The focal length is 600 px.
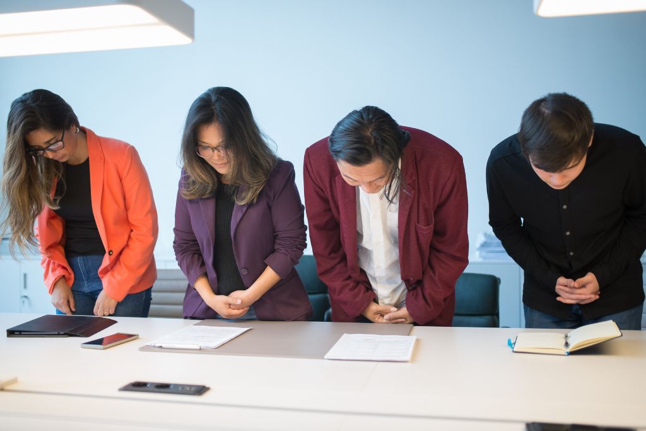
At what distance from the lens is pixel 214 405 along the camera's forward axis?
4.35 feet

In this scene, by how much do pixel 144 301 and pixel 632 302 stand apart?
6.01 feet

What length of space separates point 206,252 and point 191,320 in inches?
10.5

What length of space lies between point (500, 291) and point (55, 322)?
2.76 meters

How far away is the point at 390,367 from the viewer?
153 centimetres

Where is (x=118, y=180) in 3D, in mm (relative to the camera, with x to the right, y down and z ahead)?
(-797, -138, 2318)

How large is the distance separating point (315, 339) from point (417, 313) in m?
0.38

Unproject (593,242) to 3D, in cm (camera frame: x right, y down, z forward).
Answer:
(92, 9, 202)

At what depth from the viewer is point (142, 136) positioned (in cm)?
498

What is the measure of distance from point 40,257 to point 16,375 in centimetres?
331

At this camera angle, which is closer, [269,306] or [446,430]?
[446,430]

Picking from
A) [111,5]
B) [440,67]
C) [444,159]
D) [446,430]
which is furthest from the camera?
[440,67]

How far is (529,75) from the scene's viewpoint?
13.7 ft

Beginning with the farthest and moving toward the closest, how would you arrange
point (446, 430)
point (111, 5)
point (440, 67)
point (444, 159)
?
point (440, 67) → point (444, 159) → point (111, 5) → point (446, 430)

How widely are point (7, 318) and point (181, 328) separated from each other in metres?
0.80

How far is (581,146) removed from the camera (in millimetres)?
1740

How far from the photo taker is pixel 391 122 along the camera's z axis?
1.75 m

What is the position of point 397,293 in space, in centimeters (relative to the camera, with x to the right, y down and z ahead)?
(26, 27, 208)

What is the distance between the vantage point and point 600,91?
4.09m

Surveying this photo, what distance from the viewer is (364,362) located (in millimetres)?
1577

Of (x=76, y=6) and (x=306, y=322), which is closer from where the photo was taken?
(x=76, y=6)

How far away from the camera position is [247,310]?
83.7 inches

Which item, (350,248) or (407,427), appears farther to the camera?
(350,248)
